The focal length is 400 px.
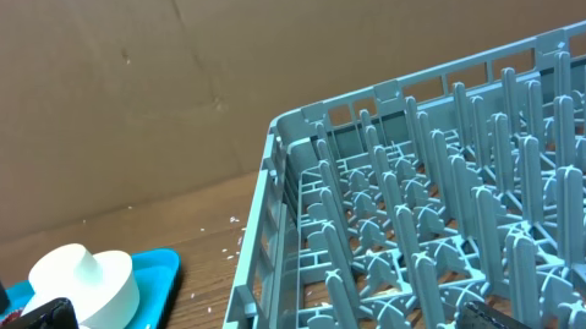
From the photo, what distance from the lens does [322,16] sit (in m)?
0.545

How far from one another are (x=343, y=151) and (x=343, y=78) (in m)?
0.113

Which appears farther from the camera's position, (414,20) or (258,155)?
(258,155)

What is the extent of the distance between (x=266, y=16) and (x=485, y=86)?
0.293 metres

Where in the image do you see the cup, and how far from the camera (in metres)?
[83,286], 0.365 metres

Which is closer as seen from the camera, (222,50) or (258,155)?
(222,50)

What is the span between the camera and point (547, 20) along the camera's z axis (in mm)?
544

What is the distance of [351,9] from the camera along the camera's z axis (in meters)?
0.541

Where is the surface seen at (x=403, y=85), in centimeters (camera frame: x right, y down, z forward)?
(13.4, -9.7, 49.9)

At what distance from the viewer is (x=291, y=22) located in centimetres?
54.8

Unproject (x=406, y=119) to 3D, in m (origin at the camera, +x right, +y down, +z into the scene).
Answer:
(0.142, -0.057, 0.511)

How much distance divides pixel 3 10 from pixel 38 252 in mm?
383

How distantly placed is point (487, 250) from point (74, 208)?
67.2 centimetres

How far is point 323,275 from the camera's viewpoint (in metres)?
0.373

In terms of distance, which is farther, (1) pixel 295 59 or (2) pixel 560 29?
(1) pixel 295 59

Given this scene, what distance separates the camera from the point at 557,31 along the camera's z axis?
46.8 centimetres

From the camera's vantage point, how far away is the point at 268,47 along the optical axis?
56.3 cm

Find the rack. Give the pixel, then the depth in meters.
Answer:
(465, 264), 0.322 meters

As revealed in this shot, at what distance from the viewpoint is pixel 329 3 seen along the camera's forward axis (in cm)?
53.7
